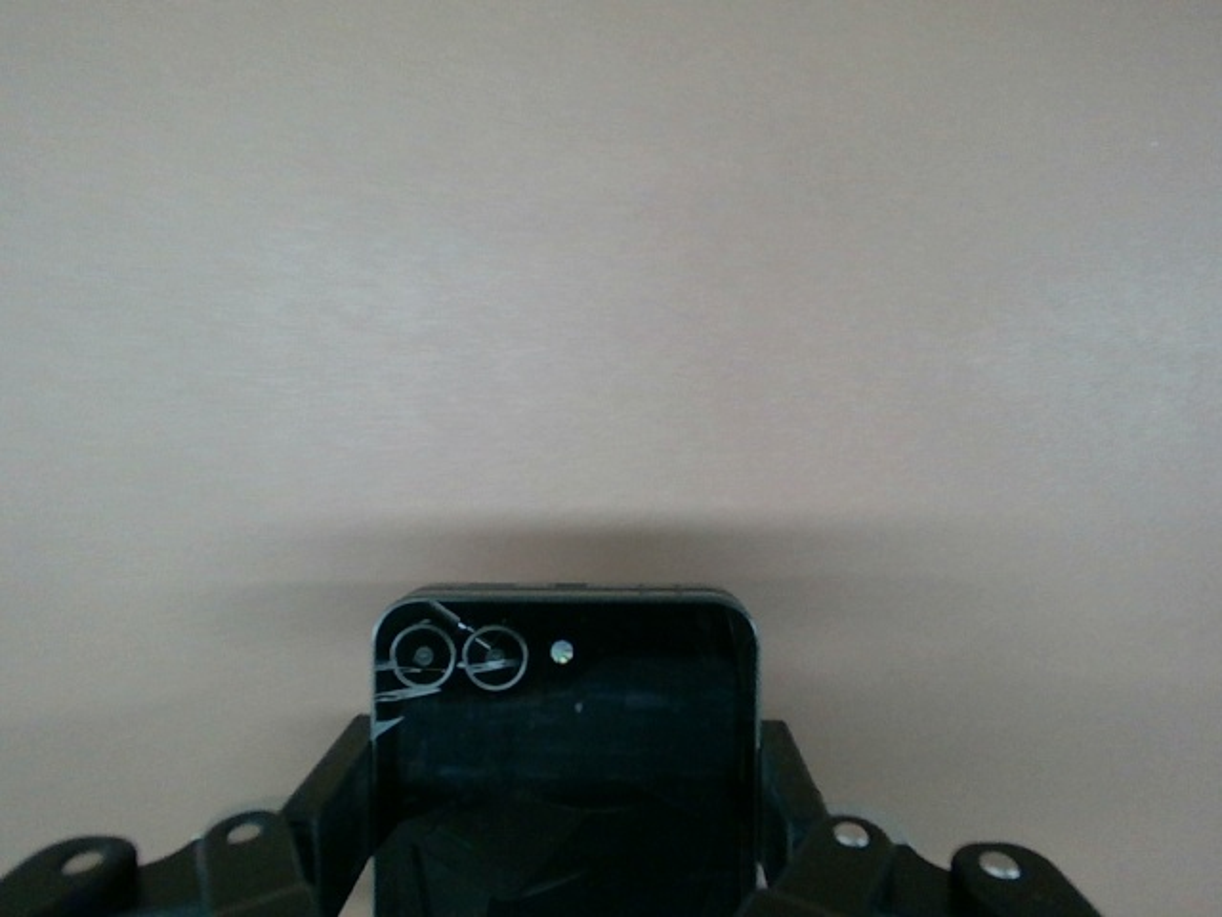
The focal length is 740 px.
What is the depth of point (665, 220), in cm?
20.8
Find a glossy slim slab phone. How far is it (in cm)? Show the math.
Pixel: (566, 734)
Opposite edges: (375, 751), (757, 751)
Span in pixels = 757 - 375 = 382 px
Physical span: about 7.0 cm
Distance = focal length * physical span / span in pixels = 740 * 7.0 / 382 = 13.6 cm
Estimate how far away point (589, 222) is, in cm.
20.6
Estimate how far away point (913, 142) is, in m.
0.21
